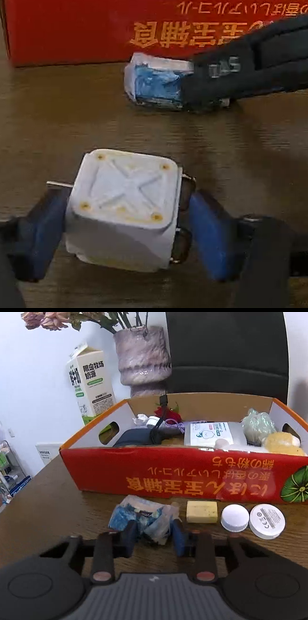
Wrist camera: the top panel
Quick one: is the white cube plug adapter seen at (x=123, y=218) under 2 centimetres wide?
no
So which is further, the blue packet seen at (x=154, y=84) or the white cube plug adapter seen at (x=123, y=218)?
the blue packet
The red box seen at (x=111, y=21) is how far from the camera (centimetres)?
27.5 centimetres
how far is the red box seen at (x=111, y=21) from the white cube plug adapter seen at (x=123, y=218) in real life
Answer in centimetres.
16.8 centimetres
